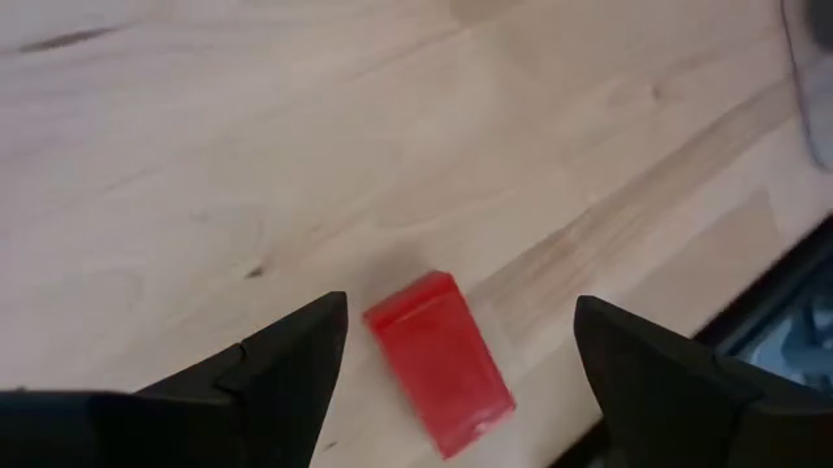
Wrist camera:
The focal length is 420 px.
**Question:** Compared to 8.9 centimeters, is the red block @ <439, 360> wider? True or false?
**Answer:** False.

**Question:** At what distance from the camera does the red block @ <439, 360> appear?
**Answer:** I'd say 15.2 centimeters.

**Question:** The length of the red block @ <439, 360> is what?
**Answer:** Around 6.2 centimeters, longest side.

